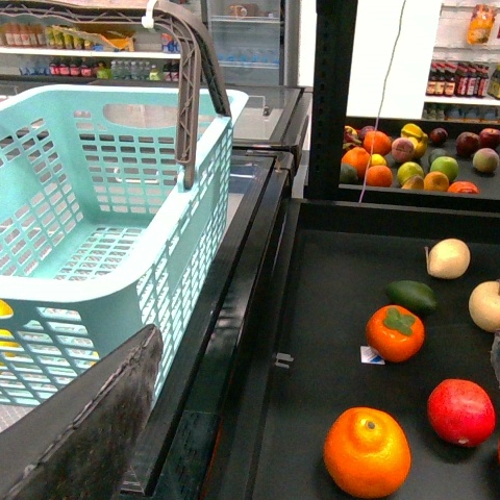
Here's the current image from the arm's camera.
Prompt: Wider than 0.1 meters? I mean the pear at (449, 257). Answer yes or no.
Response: No.

